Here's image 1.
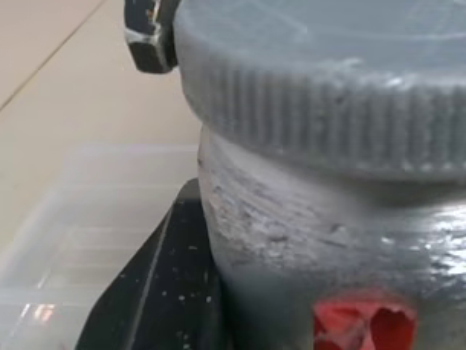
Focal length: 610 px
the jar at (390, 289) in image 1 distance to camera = 0.056 metres
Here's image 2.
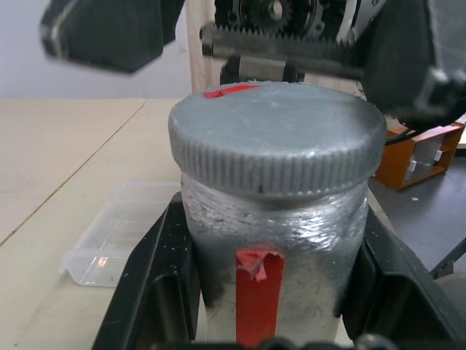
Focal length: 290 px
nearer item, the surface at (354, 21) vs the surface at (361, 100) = the surface at (361, 100)
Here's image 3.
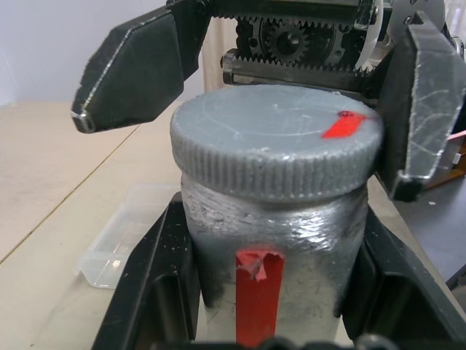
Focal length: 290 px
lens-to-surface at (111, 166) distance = 0.409 metres
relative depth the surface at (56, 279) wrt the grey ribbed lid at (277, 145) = 0.187 metres
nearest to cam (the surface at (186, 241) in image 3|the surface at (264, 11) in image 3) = the surface at (186, 241) in image 3
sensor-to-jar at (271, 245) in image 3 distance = 0.056 metres
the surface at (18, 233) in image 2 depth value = 0.283 metres
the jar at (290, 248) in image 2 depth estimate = 0.057 metres
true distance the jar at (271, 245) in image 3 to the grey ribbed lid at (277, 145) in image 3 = 0.020 metres
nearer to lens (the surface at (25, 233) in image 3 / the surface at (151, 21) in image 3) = the surface at (151, 21) in image 3
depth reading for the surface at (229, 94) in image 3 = 0.074 metres
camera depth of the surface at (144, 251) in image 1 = 0.074 metres
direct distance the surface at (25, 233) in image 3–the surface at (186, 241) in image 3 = 0.309 metres
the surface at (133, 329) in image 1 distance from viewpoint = 0.064 metres
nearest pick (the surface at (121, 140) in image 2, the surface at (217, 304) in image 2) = the surface at (217, 304) in image 2
